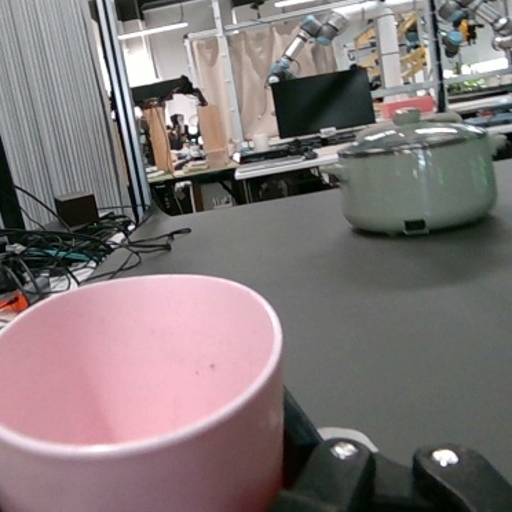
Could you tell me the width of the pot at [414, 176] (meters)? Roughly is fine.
Around 0.24 m across.
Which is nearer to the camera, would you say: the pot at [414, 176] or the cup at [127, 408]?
The cup is the nearer one.
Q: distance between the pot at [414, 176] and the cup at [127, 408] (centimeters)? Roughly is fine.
It comes to 75 cm.
